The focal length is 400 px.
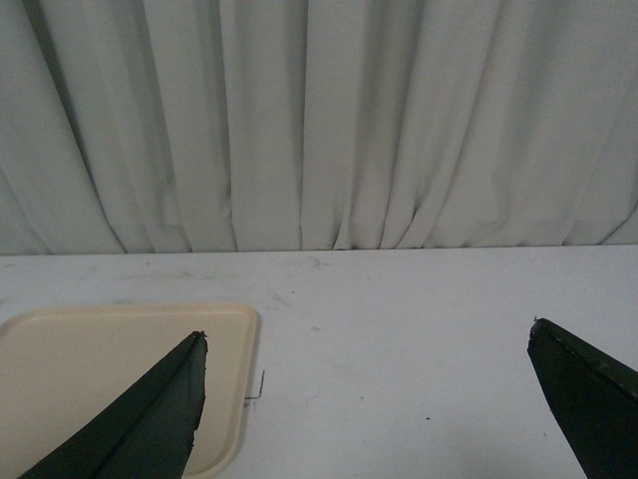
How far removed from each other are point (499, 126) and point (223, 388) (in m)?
0.458

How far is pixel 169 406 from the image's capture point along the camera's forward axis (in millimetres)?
79

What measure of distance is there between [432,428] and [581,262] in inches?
15.86

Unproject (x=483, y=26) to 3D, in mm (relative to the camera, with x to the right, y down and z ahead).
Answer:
(179, -237, 428)

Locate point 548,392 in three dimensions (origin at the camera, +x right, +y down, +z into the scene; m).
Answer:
(0.054, 0.035, 0.092)

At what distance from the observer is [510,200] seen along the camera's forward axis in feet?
1.900

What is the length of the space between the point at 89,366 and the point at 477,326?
1.469 ft

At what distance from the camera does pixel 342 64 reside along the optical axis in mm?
448

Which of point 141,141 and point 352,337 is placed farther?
point 141,141

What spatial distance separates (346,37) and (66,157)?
38.8 centimetres

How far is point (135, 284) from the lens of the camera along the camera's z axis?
0.559 m

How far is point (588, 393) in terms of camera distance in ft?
0.261

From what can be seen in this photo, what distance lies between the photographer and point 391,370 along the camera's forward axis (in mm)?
423

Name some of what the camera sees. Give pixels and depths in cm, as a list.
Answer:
- plate [90, 369]: 42.6 cm

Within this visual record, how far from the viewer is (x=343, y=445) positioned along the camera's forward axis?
1.150 feet

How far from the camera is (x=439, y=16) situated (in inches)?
16.74

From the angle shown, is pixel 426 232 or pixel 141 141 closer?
pixel 141 141

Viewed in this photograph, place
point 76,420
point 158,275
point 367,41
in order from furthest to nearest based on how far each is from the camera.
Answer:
point 158,275, point 367,41, point 76,420
